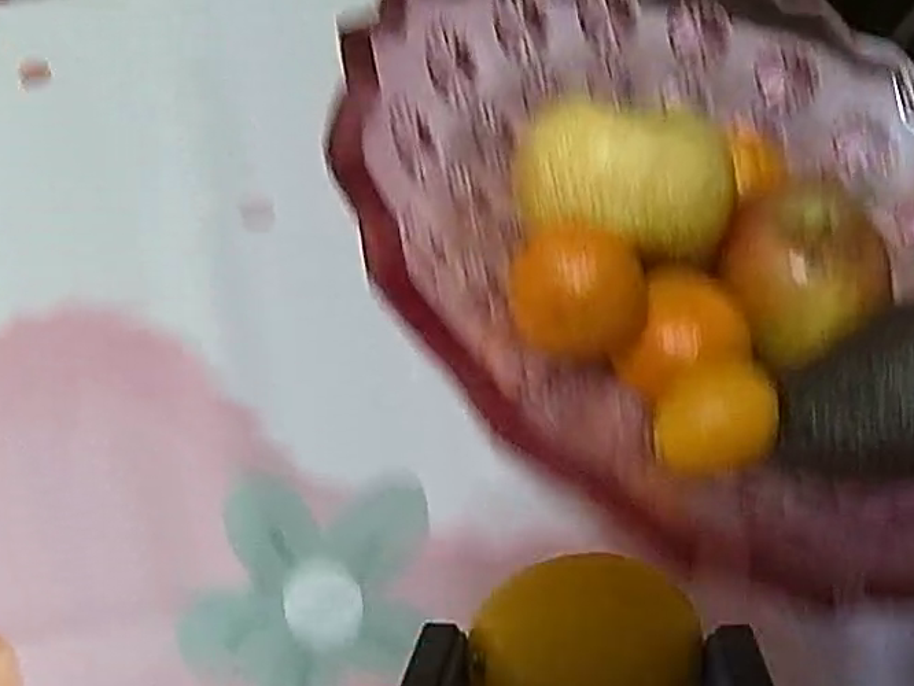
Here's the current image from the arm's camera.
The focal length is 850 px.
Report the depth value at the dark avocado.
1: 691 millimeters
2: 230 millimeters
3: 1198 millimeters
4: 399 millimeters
2: 230 millimeters
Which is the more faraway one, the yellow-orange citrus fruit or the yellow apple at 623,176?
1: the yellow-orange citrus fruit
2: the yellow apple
2: the yellow apple
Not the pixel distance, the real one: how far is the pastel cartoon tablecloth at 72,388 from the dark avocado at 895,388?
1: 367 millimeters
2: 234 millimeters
2: 234 millimeters
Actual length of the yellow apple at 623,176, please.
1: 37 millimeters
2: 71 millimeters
2: 71 millimeters
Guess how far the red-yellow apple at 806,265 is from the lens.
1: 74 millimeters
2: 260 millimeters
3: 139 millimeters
2: 260 millimeters
